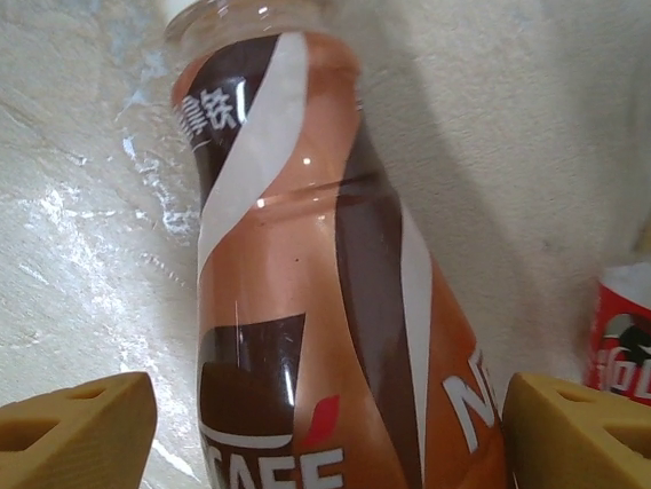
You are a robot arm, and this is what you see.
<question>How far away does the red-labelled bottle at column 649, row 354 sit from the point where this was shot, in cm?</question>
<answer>8.5 cm or so.</answer>
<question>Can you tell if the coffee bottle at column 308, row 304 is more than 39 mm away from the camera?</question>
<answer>Yes</answer>
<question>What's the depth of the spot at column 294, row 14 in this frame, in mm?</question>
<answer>About 79 mm.</answer>
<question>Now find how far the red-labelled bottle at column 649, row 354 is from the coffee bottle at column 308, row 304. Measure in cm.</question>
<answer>About 6.7 cm, straight-line.</answer>
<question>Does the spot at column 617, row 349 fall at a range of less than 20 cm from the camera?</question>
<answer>Yes</answer>
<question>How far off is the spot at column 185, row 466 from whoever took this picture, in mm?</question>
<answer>Its depth is about 130 mm.</answer>
